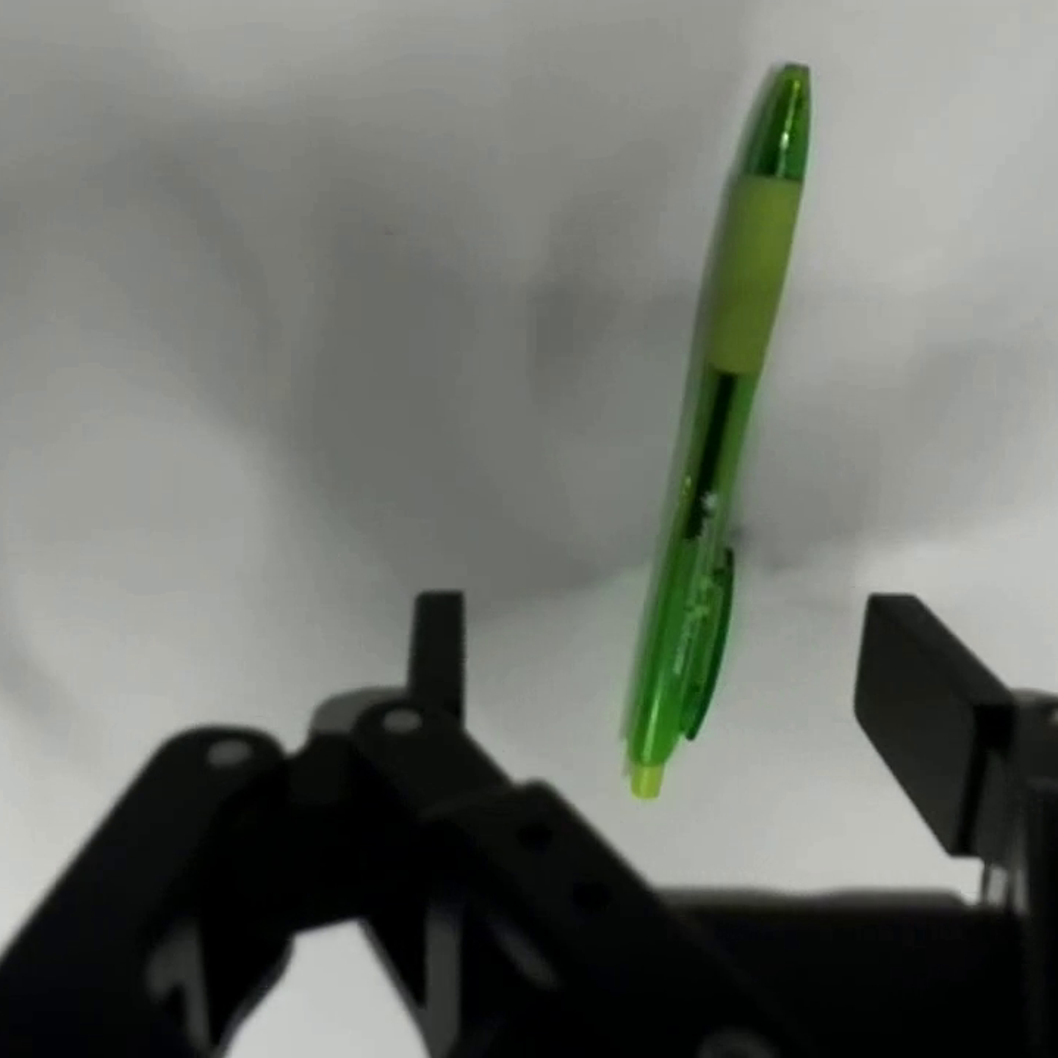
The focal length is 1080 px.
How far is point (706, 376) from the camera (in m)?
0.187
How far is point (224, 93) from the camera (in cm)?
17.8
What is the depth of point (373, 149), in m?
0.180
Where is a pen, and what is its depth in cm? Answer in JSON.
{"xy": [714, 438], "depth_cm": 18.9}
